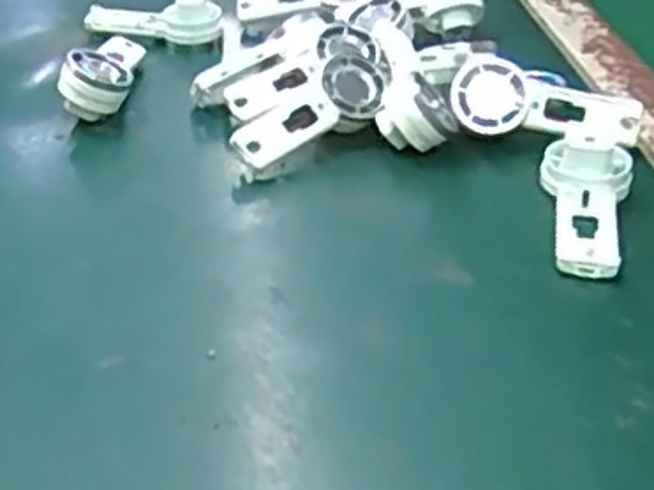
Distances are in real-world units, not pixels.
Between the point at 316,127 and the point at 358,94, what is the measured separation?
3.5 centimetres

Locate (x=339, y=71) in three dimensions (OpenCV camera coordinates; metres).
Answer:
(0.007, -0.093, 0.546)

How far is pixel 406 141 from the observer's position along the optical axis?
529 mm

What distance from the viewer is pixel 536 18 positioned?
711 millimetres

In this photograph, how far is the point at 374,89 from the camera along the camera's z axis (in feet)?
1.790

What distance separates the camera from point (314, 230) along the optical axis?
0.492 metres

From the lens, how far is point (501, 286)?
1.476 feet

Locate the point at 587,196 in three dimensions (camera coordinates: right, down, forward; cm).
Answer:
(11.8, -2.4, 49.2)

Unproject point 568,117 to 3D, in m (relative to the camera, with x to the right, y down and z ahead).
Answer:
(0.121, -0.066, 0.538)

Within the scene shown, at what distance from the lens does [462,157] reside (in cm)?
54.7

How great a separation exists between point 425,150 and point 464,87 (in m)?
0.040

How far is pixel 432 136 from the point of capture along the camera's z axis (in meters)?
0.529

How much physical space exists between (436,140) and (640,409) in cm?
18.8

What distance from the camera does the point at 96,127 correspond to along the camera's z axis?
568 millimetres

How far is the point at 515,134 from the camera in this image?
547 millimetres

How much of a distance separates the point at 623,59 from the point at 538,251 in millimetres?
222

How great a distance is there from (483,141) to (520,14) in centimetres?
20.0
